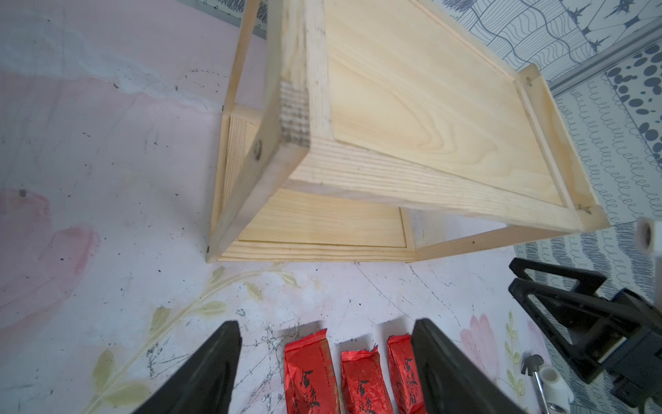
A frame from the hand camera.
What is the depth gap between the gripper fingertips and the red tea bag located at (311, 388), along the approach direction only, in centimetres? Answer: About 6.8cm, forward only.
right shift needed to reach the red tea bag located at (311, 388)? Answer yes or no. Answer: No.
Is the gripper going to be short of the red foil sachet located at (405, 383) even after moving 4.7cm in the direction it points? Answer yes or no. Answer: Yes.
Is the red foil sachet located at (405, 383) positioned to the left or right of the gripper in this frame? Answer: Hmm, right.
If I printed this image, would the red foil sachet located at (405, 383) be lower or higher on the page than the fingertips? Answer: The red foil sachet located at (405, 383) is lower in the image.
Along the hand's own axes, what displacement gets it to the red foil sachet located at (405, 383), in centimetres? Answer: It's 10.0cm right, 23.5cm down and 10.2cm forward in the gripper's frame.
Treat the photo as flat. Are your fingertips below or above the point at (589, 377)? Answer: The fingertips appear above the point at (589, 377) in the photo.
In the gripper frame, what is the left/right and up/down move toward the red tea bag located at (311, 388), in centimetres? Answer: To line the gripper up with the red tea bag located at (311, 388) in its own frame, it should move 1.5cm left and 17.7cm down.
